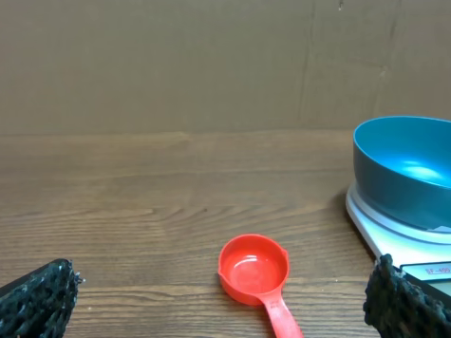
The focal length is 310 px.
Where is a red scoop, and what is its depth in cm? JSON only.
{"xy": [254, 261], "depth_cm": 30.4}
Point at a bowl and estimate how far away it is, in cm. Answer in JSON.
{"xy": [441, 172], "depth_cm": 37.7}
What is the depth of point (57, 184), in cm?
44.9
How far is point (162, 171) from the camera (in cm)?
47.8
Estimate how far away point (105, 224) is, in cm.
37.2
